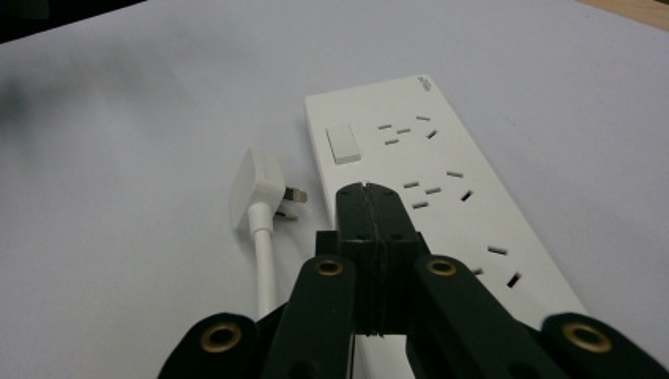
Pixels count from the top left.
distance camera to the plug near (261, 190) (m) = 0.161
depth of the power strip near (450, 177) (m) = 0.171
estimated depth of point (395, 229) (m) = 0.082
point (452, 300) distance from viewpoint (m) = 0.061
camera depth of the rocker switch near (344, 146) (m) = 0.188
point (163, 360) camera distance (m) = 0.151
dist the power strip near (450, 177) to the rocker switch near (344, 146) (m) = 0.058
depth at point (548, 243) (m) = 0.171
